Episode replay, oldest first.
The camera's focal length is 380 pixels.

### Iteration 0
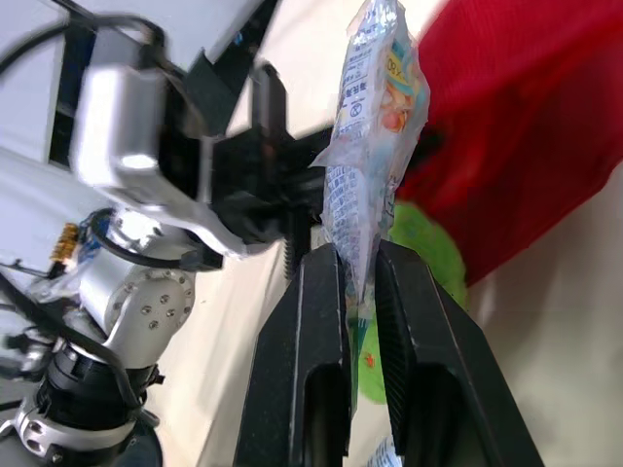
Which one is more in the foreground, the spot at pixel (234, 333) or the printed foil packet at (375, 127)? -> The printed foil packet at (375, 127)

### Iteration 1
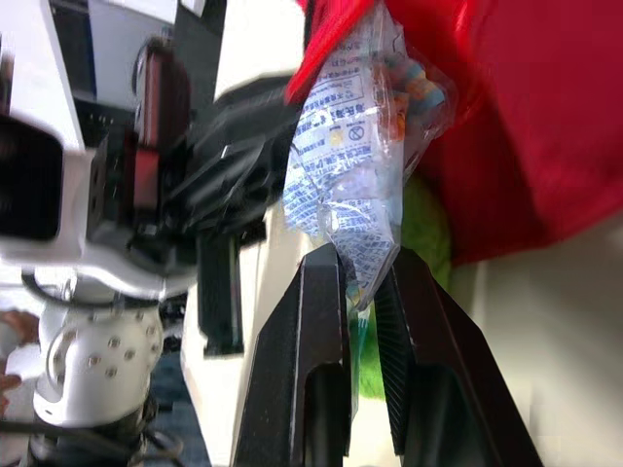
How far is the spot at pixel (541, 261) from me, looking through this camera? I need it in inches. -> ~4.6 in
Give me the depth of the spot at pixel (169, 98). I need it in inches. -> ~5.7 in
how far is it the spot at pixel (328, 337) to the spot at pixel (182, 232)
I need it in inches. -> ~3.4 in

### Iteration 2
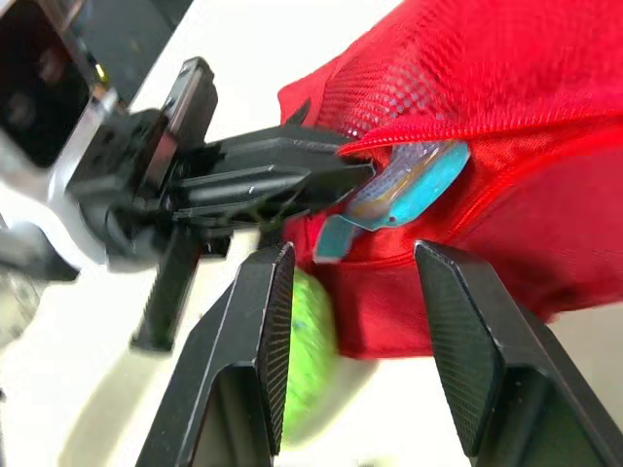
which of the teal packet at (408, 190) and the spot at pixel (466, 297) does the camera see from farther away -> The teal packet at (408, 190)
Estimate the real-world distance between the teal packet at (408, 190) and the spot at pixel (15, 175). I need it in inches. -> ~4.8 in
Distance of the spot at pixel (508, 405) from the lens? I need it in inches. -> ~2.4 in

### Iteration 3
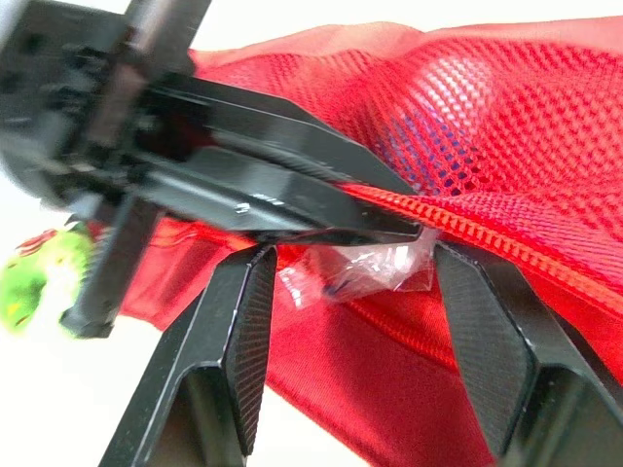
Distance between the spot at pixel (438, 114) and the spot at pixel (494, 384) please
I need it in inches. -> ~3.2 in
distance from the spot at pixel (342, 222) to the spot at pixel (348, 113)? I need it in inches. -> ~2.6 in
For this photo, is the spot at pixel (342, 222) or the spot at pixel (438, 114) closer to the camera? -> The spot at pixel (342, 222)
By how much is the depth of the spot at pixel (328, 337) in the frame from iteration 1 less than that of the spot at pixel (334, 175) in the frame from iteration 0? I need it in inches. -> 1.4 in
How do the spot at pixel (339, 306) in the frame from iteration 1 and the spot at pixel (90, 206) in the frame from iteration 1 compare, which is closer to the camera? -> The spot at pixel (339, 306) in the frame from iteration 1
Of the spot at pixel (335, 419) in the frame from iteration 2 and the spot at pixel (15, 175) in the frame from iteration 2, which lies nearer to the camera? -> The spot at pixel (15, 175) in the frame from iteration 2
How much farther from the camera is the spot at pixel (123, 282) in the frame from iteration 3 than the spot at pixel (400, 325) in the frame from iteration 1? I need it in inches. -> 1.9 in
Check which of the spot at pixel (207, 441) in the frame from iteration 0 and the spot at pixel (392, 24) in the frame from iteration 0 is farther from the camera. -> The spot at pixel (207, 441) in the frame from iteration 0
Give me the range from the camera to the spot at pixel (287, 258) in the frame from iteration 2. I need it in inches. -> ~3.3 in
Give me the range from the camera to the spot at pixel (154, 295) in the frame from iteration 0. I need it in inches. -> ~9.6 in
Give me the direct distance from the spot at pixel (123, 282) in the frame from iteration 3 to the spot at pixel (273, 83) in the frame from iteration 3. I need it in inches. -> ~3.6 in
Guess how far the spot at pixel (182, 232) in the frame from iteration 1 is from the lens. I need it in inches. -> ~5.2 in
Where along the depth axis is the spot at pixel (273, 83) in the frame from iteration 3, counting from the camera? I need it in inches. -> ~5.8 in
